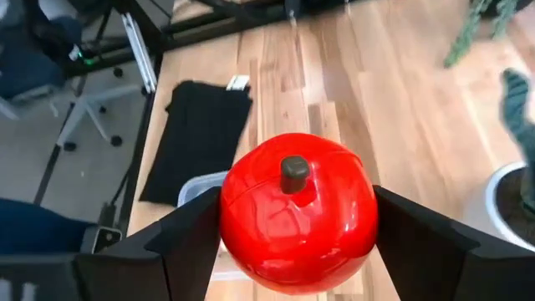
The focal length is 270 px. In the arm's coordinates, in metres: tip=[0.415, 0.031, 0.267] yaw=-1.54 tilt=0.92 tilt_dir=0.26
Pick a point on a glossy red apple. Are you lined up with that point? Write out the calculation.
Glossy red apple: pixel (297, 210)
Going straight down, the gripper lands at: (298, 197)
Offset right in the image ≈ 0.005 m
Offset up in the image ≈ -0.013 m
Image right, in the arm's axes = (cos(yaw), sin(yaw)) = (cos(-1.54), sin(-1.54)) = (0.031, -1.000)
Image up, in the arm's axes = (-sin(yaw), cos(yaw)) = (1.000, 0.031)
Move = offset right × image right + offset up × image up = 0.005 × (0.031, -1.000) + (-0.013) × (1.000, 0.031) = (-0.013, -0.005) m
New position = tip + move = (0.415, 0.031) + (-0.013, -0.005) = (0.402, 0.026) m
Distance to move = √((-0.013)² + (-0.005)²) = 0.014 m
Lined up (within 0.02 m)? 0.014 < 0.02, so yes
